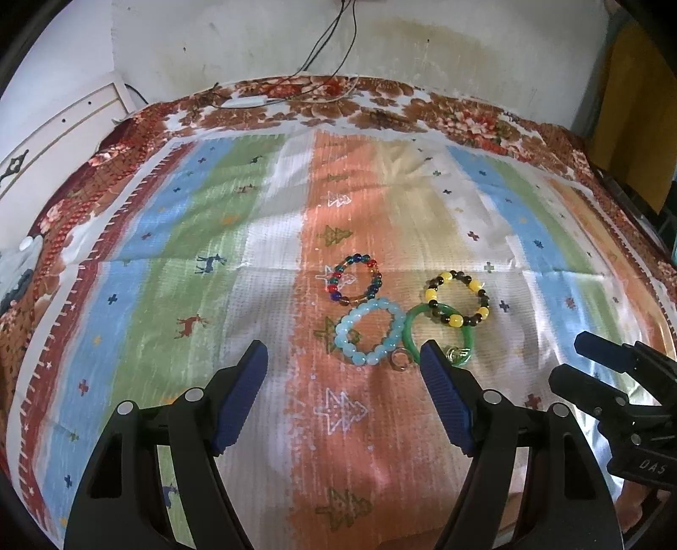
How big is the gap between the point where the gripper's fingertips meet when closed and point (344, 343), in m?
0.09

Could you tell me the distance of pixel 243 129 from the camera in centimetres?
53.0

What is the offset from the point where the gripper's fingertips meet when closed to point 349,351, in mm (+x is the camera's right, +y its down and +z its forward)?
(5, 26, 85)

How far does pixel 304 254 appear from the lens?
0.949 feet

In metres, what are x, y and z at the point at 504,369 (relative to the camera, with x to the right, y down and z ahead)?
(0.159, 0.090, 0.211)

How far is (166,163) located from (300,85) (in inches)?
20.74

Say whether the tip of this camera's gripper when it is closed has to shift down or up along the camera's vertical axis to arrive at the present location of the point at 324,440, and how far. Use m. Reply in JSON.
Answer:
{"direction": "down", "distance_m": 0.085}

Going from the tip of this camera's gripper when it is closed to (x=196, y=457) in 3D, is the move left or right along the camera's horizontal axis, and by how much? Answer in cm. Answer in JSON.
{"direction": "left", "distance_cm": 3.7}

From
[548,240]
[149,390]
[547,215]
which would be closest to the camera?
[149,390]

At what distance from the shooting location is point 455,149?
0.54m

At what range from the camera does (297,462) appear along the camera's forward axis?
0.15 metres

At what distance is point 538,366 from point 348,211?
0.30 metres

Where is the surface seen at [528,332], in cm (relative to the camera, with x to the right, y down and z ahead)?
(20.9, 6.0, 23.5)

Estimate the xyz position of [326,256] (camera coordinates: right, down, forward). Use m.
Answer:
(-0.019, -0.026, 0.290)

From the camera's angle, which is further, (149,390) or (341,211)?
(341,211)

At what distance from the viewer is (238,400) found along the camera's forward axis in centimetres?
8.0

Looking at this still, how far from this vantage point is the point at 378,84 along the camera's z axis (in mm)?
687

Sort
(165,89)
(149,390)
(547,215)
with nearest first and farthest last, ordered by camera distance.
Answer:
(149,390), (547,215), (165,89)

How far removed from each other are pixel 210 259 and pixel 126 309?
0.12m

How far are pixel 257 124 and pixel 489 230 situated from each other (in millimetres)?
584

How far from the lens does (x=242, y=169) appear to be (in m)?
0.40

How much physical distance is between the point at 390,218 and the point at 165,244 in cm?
30.3

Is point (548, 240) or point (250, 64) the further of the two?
point (250, 64)

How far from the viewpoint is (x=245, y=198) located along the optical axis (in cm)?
35.0

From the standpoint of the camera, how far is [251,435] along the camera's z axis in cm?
16.1

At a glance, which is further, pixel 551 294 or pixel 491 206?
pixel 491 206

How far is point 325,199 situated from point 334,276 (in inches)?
5.41
